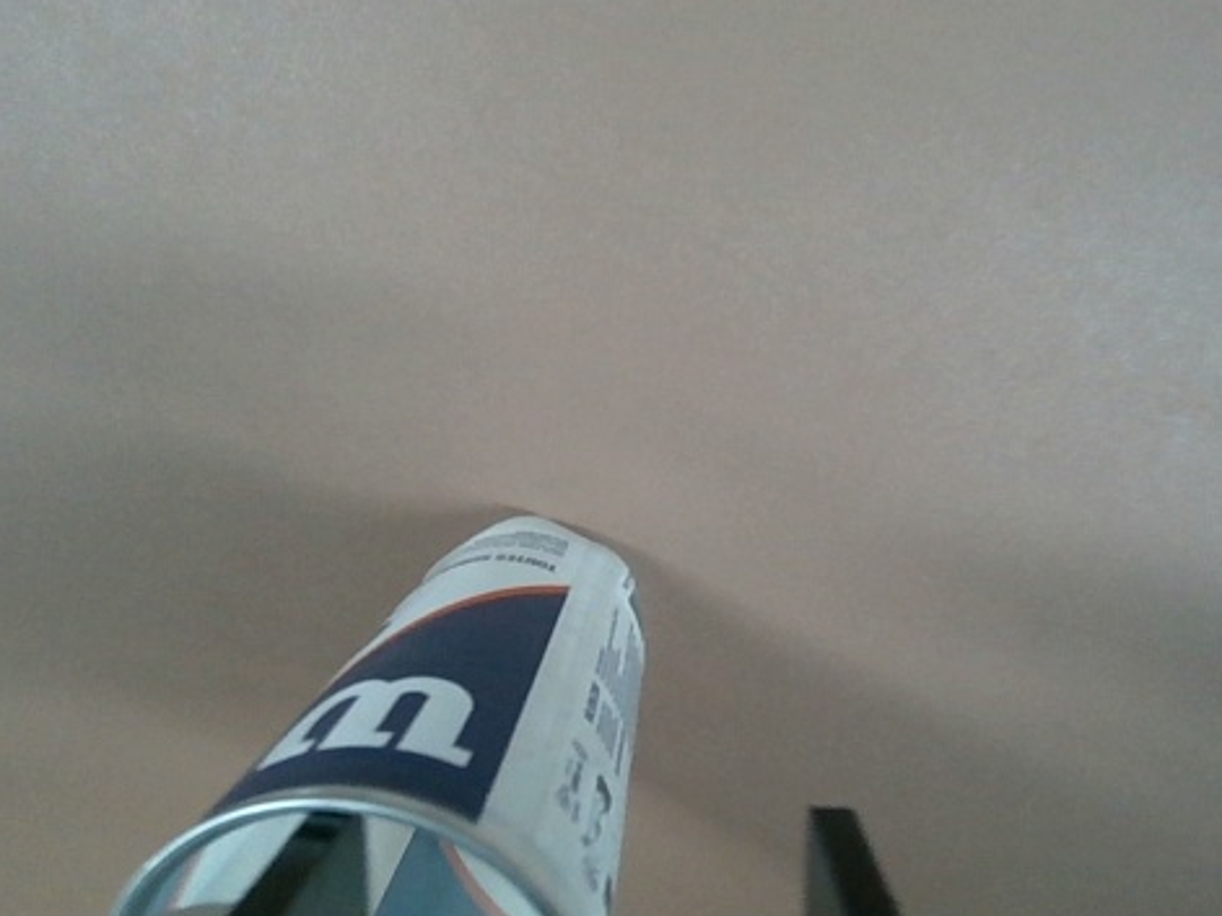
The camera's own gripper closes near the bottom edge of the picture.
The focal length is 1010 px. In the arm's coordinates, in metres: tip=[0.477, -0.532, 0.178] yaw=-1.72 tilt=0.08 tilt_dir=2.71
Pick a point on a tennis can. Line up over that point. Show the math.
Tennis can: pixel (499, 712)
Going straight down, the gripper lands at: (585, 884)
Gap right in the image ≈ -0.017 m
Gap up in the image ≈ 0.023 m
Image right, in the arm's axes = (cos(yaw), sin(yaw)) = (cos(-1.72), sin(-1.72)) = (-0.149, -0.989)
Image up, in the arm's axes = (-sin(yaw), cos(yaw)) = (0.989, -0.149)
Move = gap right × image right + gap up × image up = -0.017 × (-0.149, -0.989) + 0.023 × (0.989, -0.149) = (0.025, 0.013) m
New position = tip + move = (0.477, -0.532) + (0.025, 0.013) = (0.502, -0.519) m
Distance to move = √(0.025² + 0.013²) = 0.028 m
Lined up to begin with (within 0.02 m)? 0.028 ≥ 0.02, so no
